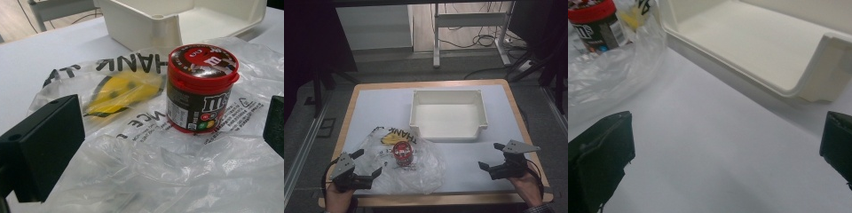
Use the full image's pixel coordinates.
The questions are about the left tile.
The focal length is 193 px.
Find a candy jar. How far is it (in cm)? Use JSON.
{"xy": [202, 87], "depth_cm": 16.4}
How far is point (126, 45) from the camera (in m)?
0.344
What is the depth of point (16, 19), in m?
1.987
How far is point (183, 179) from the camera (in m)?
0.126
